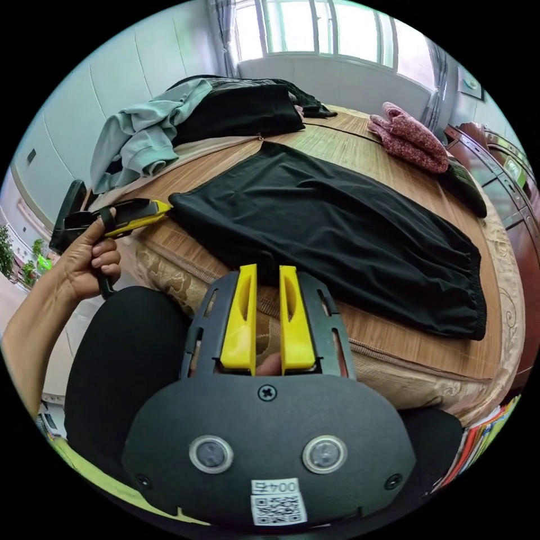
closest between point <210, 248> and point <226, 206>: point <210, 248>
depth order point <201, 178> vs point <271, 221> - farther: point <201, 178>
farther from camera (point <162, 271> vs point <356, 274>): point <162, 271>
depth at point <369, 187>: 26.5 cm
